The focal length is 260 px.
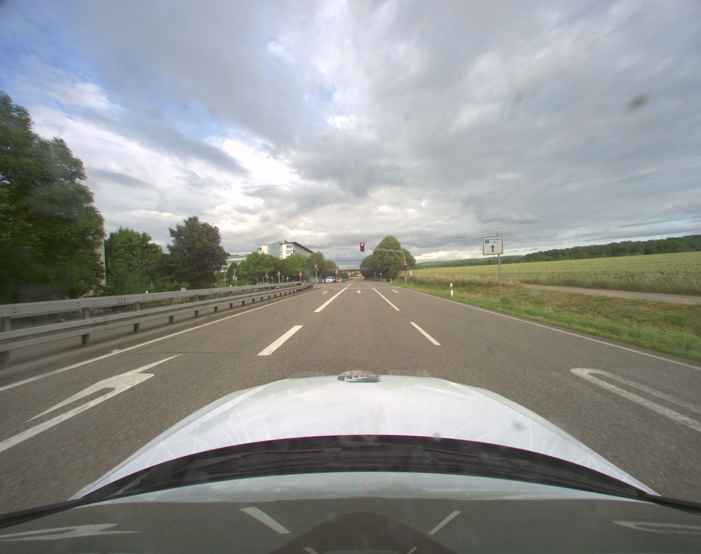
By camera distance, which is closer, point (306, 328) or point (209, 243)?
point (306, 328)

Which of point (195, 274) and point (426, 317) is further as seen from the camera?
point (195, 274)

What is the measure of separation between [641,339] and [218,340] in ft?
31.2

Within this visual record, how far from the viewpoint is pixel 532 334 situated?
6.57 metres

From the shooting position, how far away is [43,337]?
480cm

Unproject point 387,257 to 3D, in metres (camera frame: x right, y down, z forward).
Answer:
(9.18, -5.12, 75.28)

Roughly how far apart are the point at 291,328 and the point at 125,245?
5282 cm

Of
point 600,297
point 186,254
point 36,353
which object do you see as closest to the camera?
point 36,353

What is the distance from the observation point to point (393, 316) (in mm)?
9850

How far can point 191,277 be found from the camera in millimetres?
28453

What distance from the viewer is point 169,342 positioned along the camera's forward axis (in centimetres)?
650

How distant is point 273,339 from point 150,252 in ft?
178

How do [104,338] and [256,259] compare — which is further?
[256,259]

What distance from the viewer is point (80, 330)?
5382 mm

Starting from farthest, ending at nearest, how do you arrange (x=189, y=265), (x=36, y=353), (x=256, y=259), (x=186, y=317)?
(x=256, y=259), (x=189, y=265), (x=186, y=317), (x=36, y=353)

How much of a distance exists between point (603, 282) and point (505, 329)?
43.9 feet

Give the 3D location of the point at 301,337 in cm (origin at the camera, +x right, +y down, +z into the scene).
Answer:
(-137, 155, 661)

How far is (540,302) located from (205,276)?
3236 cm

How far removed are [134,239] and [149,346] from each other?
52008mm

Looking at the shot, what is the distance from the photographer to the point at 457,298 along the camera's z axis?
16471mm

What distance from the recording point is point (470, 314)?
9.95m

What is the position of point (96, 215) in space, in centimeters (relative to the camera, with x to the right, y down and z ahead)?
(-1578, -363, 1601)

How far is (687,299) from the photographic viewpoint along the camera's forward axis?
9973mm
